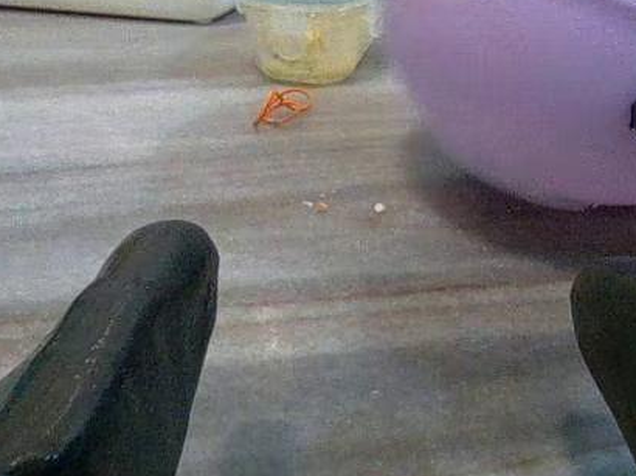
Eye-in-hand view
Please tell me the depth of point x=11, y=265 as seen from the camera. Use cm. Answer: 18.7 centimetres
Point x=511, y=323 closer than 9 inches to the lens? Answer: yes
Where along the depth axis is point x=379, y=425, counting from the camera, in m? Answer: 0.137 metres
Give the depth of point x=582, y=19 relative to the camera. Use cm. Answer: 13.4 centimetres
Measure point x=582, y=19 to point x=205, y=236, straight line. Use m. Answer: 0.096 metres
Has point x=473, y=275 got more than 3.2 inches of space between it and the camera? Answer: yes
